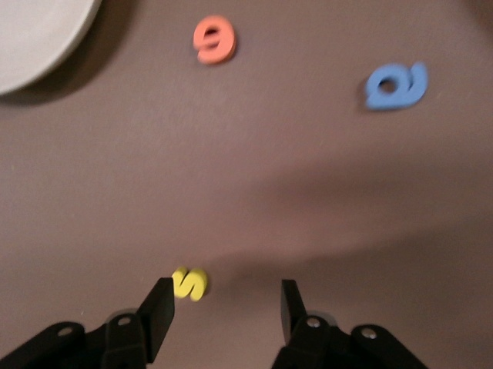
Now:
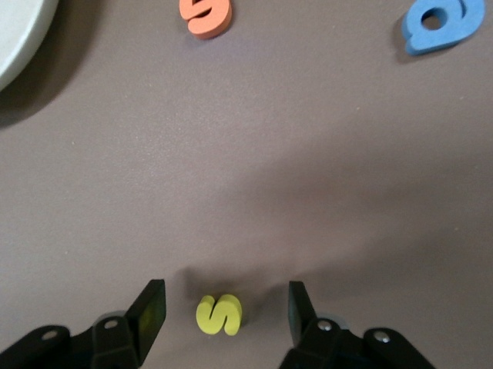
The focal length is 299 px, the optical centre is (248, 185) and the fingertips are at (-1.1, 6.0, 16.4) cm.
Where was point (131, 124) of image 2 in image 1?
[140, 122]
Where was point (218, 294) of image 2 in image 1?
[190, 266]
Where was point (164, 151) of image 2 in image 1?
[164, 148]
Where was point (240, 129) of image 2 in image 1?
[228, 142]
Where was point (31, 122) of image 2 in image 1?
[58, 105]
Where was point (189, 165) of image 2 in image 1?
[183, 164]
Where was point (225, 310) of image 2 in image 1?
[193, 280]
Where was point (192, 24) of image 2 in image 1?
[202, 53]
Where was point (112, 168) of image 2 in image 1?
[120, 154]
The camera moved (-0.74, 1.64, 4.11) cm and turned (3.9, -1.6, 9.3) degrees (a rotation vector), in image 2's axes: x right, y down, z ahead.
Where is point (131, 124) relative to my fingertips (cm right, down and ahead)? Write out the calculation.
Match in image 1: (140, 122)
Lens distortion: small
With the camera's turn undone = (140, 122) rotated by (-3.9, 1.6, -9.3) degrees = (143, 161)
Shift in y = 161 - 124 = 37 px
Pixels from centre = 161 - 185 = -24 px
Depth = (focal length × move down - pixels from centre × move ahead) / shift = (299 × 1.64 - (-24) × 4.11) / 37 = (490.36 - (-98.64)) / 37 = 589 / 37 = 15.9 cm
Right of the camera = (x - centre x) × depth / focal length = (131 - 248) × 15.9 / 299 = -6.2 cm
Down from the camera = (y - centre y) × depth / focal length = (124 - 185) × 15.9 / 299 = -3.2 cm
Offset = (right, down, depth) - fingertips = (-6.2, -3.2, 15.9) - (-1.1, 6.0, 16.4) = (-5.1, -9.2, -0.5) cm
Between the fingers? no
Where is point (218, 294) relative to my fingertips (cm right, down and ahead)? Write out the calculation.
Match in image 1: (190, 266)
Lens distortion: small
With the camera's turn undone = (190, 266) rotated by (-3.9, 1.6, -9.3) degrees = (213, 296)
Shift in x = 213 - 218 = -5 px, too small to triangulate
Depth ≈ 16.9 cm
Right of the camera = (x - centre x) × depth / focal length = (218 - 248) × 16.9 / 299 = -1.7 cm
Down from the camera = (y - centre y) × depth / focal length = (294 - 185) × 16.9 / 299 = 6.2 cm
Offset = (right, down, depth) - fingertips = (-1.7, 6.2, 16.9) - (-1.1, 6.0, 16.4) = (-0.6, 0.2, 0.5) cm
Between the fingers? yes
